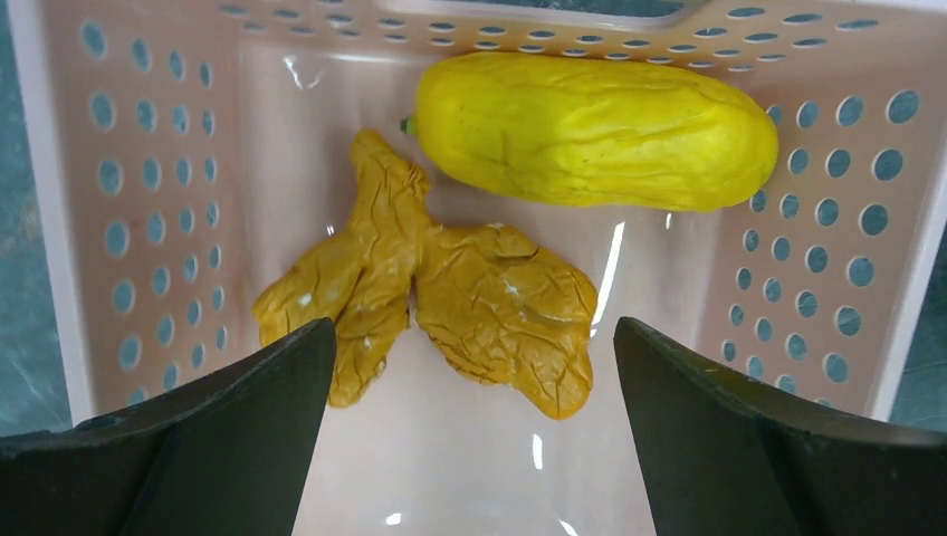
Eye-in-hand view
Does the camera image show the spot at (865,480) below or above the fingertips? Below.
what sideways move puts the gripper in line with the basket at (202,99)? Left: 8.5 cm.
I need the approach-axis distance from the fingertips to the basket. 5.7 cm.
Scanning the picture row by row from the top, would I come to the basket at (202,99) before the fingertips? Yes.
